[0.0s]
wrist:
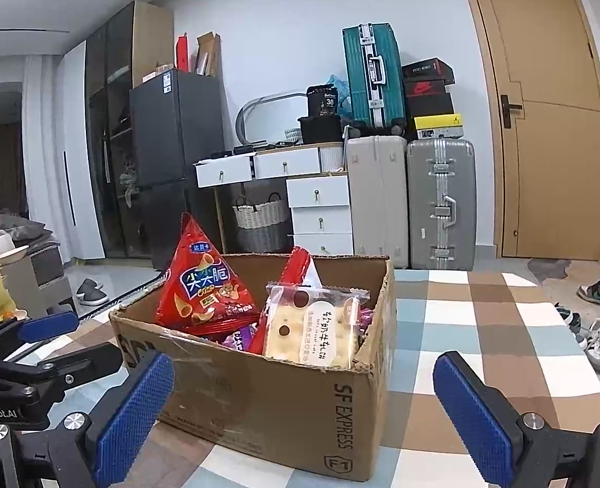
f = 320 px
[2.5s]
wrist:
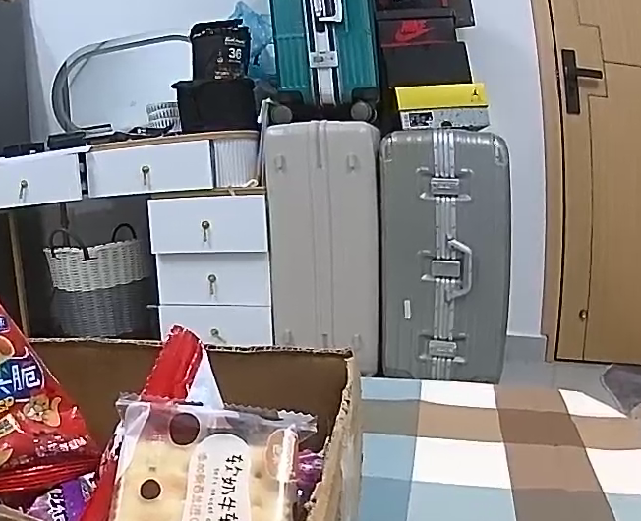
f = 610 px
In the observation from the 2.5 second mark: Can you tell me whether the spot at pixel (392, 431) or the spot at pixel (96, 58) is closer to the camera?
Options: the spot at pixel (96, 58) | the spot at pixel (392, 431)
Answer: the spot at pixel (392, 431)
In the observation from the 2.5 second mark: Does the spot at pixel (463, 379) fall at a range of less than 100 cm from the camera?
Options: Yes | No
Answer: No
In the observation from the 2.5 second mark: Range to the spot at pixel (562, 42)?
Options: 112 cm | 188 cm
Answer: 188 cm
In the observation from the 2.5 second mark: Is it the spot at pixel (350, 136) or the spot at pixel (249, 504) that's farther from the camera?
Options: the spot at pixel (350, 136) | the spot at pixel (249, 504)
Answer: the spot at pixel (350, 136)
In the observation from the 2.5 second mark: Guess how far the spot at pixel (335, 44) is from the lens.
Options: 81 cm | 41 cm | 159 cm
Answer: 159 cm
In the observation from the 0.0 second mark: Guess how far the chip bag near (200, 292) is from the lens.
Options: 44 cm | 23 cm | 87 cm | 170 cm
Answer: 23 cm
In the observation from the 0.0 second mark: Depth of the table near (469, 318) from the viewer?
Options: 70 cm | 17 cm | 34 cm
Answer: 34 cm
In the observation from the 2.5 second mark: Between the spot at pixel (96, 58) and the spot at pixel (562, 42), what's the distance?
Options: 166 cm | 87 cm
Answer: 166 cm
